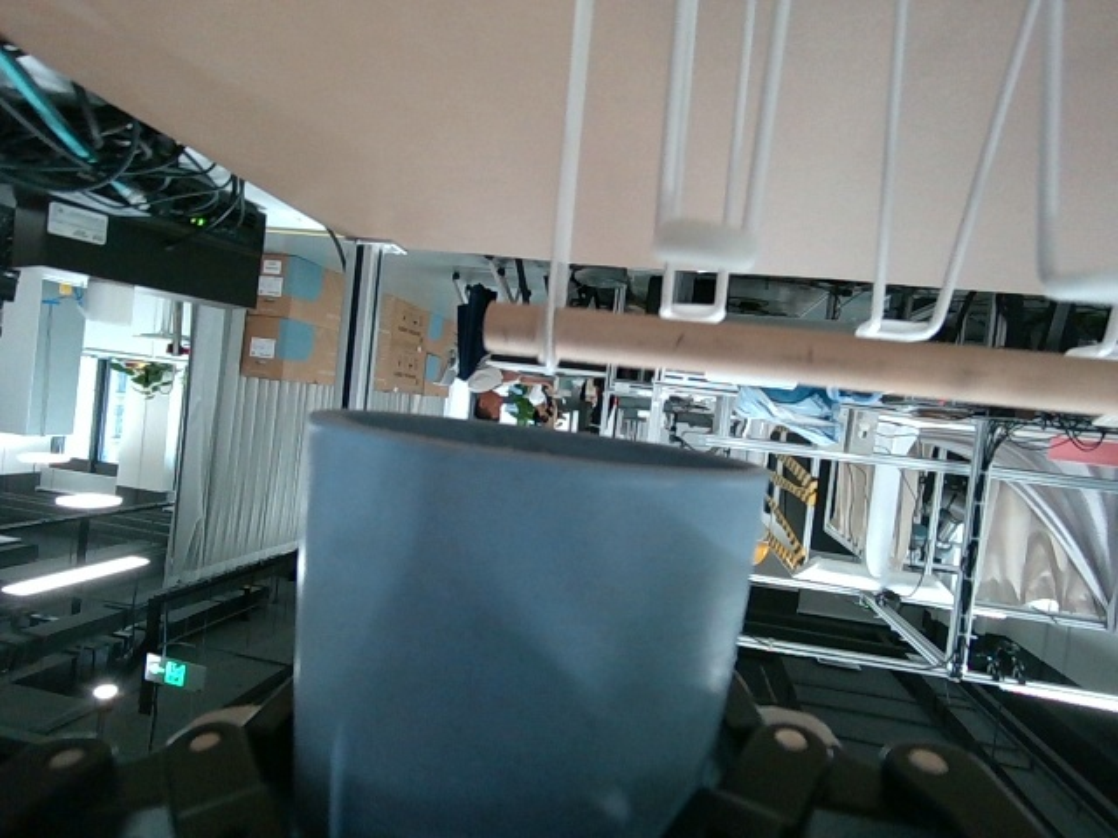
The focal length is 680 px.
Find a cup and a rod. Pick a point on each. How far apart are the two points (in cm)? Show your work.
Cup: pixel (524, 629), depth ≈ 10.0 cm
Rod: pixel (804, 357), depth ≈ 16.5 cm
Offset across the image ≈ 8.0 cm
Depth offset = 16.5 − 10.0 = 6.5 cm
Distance = √(offset across the image² + depth offset²) = √(8.0² + 6.5²) = 10.3 cm
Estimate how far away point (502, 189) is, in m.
0.61
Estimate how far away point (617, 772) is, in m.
0.10
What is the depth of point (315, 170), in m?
0.61
